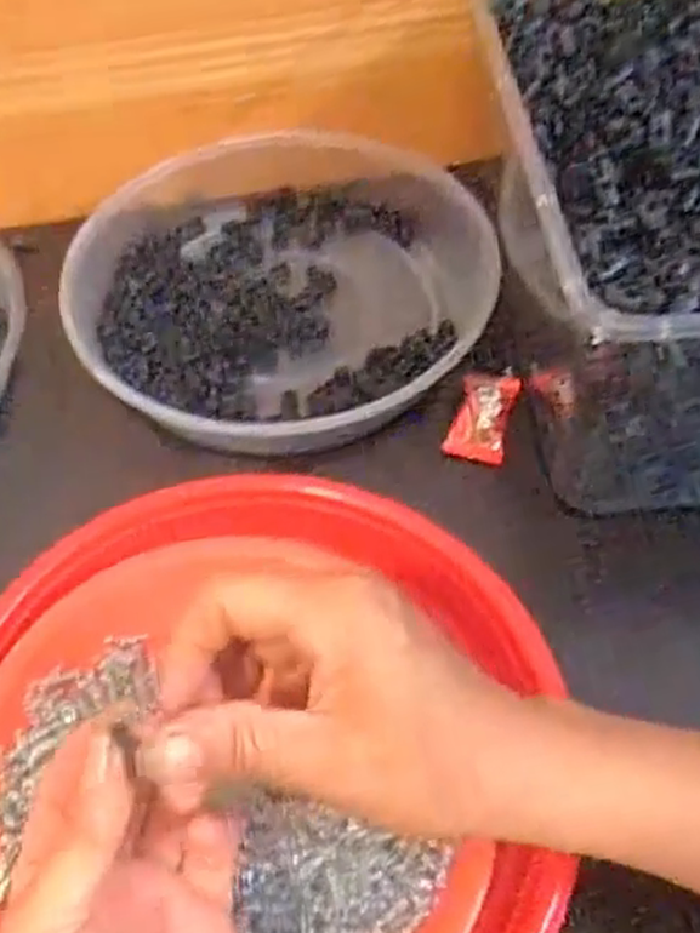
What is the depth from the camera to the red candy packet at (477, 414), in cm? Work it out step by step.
Opposite edges: (492, 375), (470, 461)
True size across the view ≈ 4.4 cm
Size in pixels = sqrt((492 - 470)^2 + (461 - 375)^2) = 89 px
Focal length ≈ 910 px
Depth = focal length * true size / size in pixels = 910 * 4.4 / 89 = 45.0 cm
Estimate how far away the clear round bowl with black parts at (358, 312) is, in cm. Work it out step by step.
Opposite edges: (58, 290), (501, 290)
True size across the view ≈ 24.9 cm
Size in pixels = 501 - 58 = 443 px
Depth = focal length * true size / size in pixels = 910 * 24.9 / 443 = 51.1 cm
